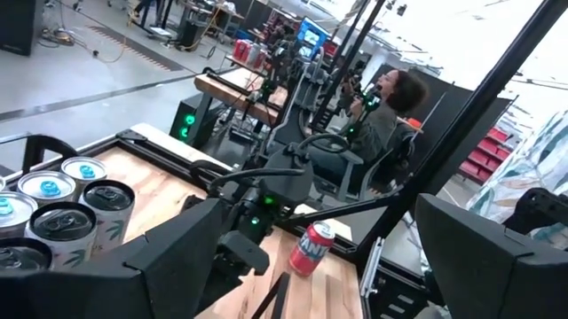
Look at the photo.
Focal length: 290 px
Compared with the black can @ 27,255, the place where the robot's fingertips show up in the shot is higher.
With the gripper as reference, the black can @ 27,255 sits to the left.
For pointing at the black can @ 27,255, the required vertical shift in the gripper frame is down.
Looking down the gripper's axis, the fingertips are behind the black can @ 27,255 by 100 mm.
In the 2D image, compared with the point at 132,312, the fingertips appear higher.
